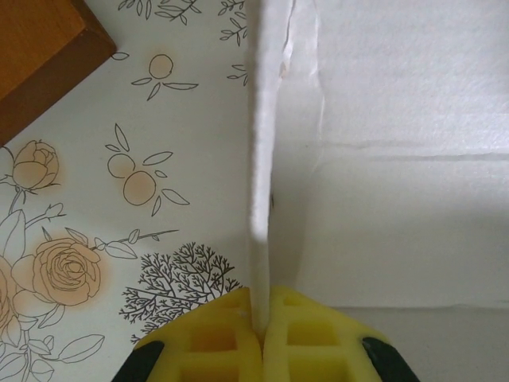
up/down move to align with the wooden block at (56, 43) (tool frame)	Go 7.2 cm up.
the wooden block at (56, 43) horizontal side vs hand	Left.
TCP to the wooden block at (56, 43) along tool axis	1 inch.
